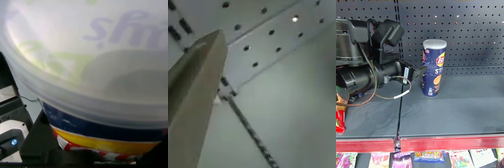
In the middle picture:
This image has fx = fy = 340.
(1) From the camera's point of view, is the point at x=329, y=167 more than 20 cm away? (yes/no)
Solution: Yes
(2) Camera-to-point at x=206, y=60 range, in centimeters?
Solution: 11.5
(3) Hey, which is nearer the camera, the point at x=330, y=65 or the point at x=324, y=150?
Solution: point at x=324, y=150
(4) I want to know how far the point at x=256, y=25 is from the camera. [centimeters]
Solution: 29.3
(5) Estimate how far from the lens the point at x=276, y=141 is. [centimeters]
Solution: 28.4
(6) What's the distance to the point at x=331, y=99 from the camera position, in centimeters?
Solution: 28.7
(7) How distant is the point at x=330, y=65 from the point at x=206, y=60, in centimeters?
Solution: 21.0
